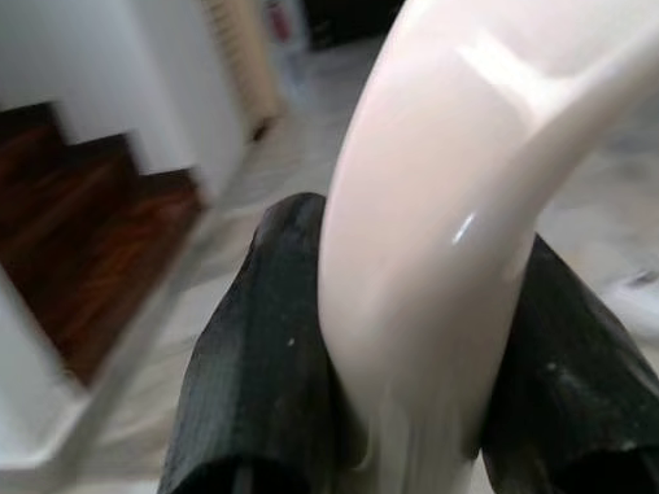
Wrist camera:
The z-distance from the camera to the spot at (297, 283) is 64 mm.
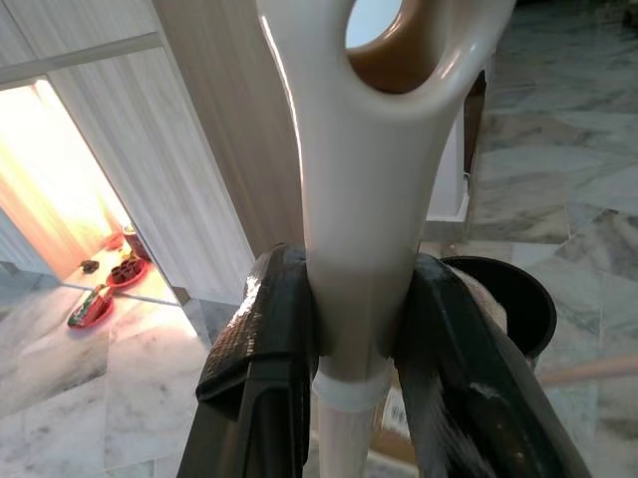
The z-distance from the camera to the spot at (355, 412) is 111 mm.
